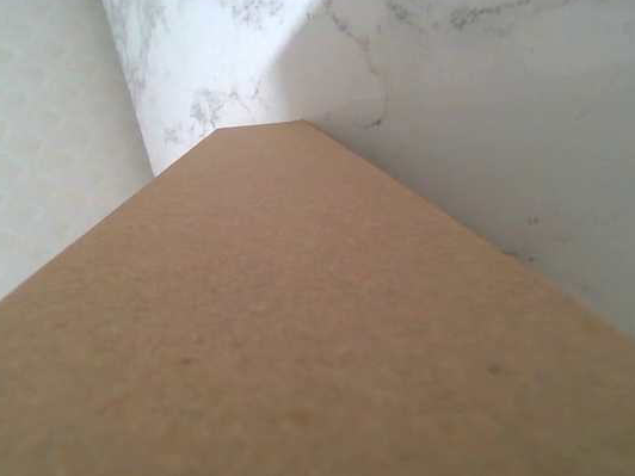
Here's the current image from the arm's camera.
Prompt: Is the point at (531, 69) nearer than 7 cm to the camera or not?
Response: No

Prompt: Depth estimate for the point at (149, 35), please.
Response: 51.1 cm

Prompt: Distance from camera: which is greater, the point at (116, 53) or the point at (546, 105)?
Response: The point at (116, 53)

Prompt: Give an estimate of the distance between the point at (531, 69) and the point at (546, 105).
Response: 1.2 cm

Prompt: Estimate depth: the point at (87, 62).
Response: 73.5 cm

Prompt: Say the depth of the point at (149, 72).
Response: 55.9 cm

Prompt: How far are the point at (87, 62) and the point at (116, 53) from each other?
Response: 4.8 cm

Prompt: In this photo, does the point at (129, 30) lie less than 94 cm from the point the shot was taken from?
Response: Yes

